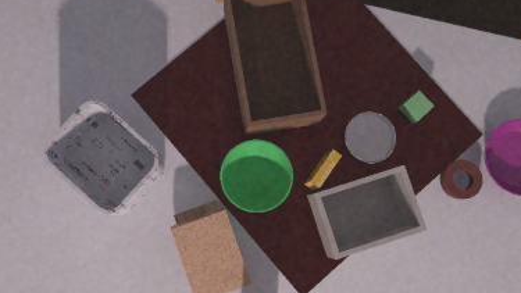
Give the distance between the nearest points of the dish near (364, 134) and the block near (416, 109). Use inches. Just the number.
1.1
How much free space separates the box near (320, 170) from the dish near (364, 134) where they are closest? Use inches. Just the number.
1.0
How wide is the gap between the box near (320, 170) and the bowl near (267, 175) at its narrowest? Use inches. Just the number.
0.9
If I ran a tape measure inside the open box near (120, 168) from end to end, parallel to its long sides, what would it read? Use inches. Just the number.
5.0
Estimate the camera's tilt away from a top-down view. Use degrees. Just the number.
7
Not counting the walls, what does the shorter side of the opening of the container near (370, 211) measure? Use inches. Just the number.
3.2
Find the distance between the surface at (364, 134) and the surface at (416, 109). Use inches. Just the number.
3.4
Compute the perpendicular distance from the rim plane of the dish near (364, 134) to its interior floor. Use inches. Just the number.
0.4
